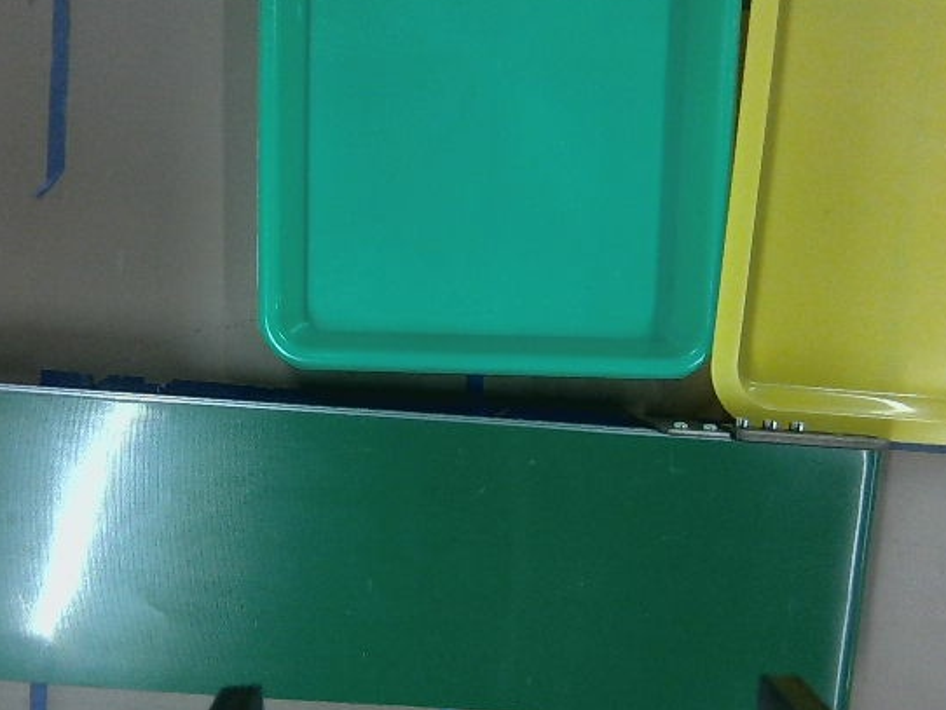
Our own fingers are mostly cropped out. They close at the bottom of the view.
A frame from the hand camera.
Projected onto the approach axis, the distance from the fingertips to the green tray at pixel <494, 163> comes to 31.4 centimeters.
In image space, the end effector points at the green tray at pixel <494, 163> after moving up.
